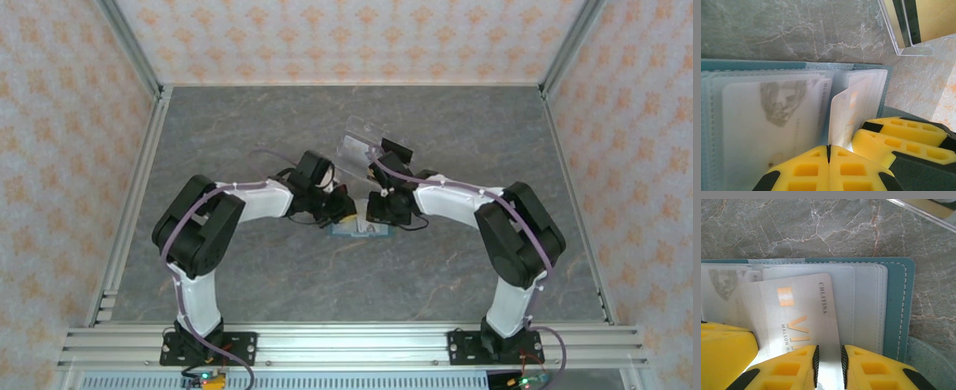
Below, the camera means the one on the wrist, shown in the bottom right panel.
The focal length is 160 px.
Answer this for the image: the white credit card at column 800, row 314 closer to the camera than the spot at column 705, row 244? True or false?
Answer:
true
How far off is the spot at column 876, row 338 from whoever took this picture? Tell me briefly.
Answer:
Somewhere near 8.5 centimetres.
Tell me the distance from the viewpoint to the spot at column 902, row 288. Answer in a sentence.
Answer:
It's about 7.7 centimetres away.
Out of the spot at column 717, row 302 and the spot at column 927, row 334, which is closer in? Tell me briefly.
Answer:
Looks like the spot at column 927, row 334.
What is the distance between the camera and the spot at column 879, row 369? Answer in a sentence.
Answer:
The camera is 7.0 centimetres from the spot at column 879, row 369.
